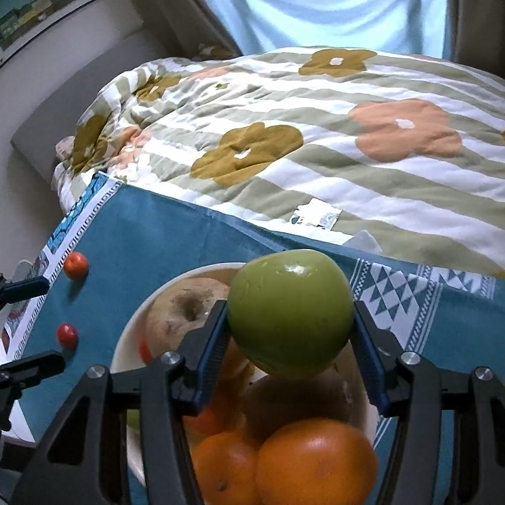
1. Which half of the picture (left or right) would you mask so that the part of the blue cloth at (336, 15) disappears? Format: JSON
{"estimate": "right"}
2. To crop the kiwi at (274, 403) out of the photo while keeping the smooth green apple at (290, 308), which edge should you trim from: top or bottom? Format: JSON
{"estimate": "bottom"}
